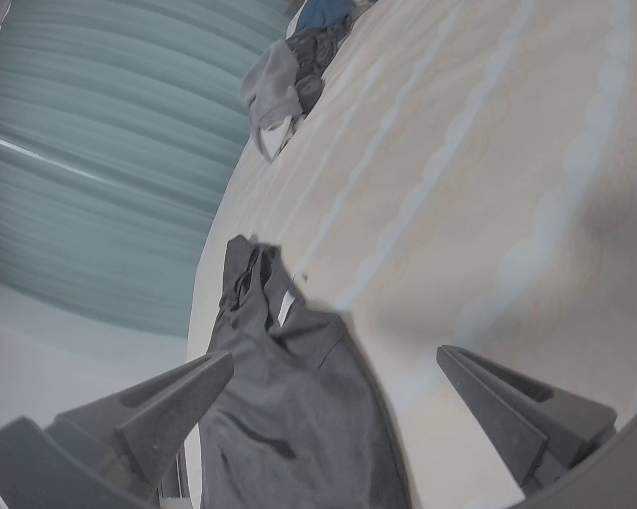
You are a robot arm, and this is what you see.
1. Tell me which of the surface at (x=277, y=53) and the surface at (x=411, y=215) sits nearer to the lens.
surface at (x=411, y=215)
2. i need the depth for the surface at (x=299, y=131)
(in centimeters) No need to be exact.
34
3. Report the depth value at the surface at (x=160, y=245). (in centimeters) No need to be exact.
164
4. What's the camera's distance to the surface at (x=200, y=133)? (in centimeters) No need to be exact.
128
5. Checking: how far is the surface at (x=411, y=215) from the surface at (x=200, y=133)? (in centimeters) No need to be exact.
163
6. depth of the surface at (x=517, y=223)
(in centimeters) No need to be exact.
8
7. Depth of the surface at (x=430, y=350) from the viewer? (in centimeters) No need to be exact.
10
